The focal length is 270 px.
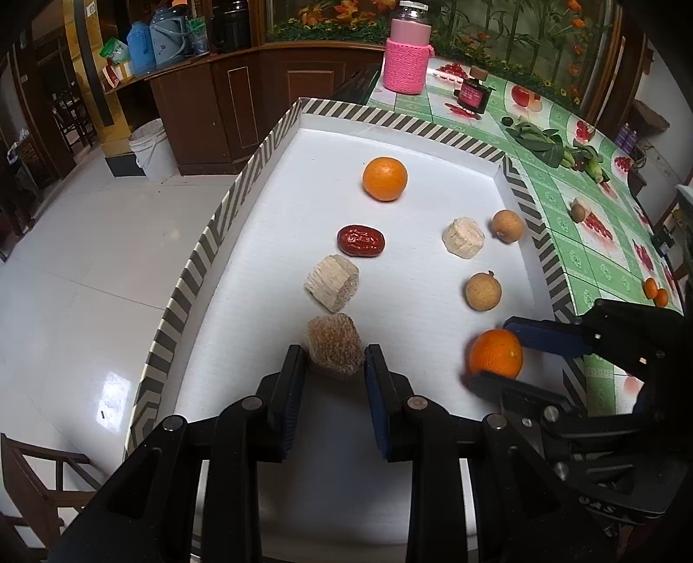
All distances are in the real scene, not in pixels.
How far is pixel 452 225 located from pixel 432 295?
0.182ft

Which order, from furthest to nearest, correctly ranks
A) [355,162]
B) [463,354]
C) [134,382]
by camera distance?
[134,382]
[355,162]
[463,354]

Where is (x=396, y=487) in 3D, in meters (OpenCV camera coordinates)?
(0.031, 0.099, 0.099)

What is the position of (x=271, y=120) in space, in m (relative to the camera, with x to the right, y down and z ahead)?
(-0.347, -0.909, 1.260)

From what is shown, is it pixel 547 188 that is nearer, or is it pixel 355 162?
pixel 355 162

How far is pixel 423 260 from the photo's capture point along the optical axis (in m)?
0.17

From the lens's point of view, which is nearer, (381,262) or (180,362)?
(180,362)

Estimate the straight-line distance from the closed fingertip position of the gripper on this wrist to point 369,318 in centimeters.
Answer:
3.0

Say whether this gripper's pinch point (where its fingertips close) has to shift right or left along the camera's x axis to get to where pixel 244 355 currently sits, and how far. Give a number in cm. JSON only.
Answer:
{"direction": "left", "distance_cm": 4.5}

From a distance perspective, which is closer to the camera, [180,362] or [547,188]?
[180,362]

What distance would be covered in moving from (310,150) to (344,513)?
0.27 metres

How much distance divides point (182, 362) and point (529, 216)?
0.27m

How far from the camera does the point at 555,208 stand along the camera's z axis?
235 millimetres

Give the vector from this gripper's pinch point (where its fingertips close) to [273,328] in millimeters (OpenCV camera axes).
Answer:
(-31, -11, 6)

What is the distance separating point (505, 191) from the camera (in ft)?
0.72

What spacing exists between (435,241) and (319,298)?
10.0 centimetres

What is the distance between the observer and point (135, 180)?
1439 mm

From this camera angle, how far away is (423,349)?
0.14 m

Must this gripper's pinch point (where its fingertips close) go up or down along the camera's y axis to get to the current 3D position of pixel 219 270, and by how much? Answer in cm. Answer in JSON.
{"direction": "up", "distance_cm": 4.2}

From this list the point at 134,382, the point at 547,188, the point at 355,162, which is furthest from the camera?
the point at 134,382

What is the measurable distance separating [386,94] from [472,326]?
1.353 ft

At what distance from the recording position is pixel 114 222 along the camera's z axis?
48.01 inches

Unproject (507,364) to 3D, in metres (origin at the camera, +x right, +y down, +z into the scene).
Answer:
(0.090, 0.041, 0.112)

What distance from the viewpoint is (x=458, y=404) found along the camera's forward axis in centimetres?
12.3

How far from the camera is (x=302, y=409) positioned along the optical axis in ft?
0.39

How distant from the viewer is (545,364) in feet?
0.43

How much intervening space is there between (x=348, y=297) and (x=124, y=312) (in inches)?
48.64
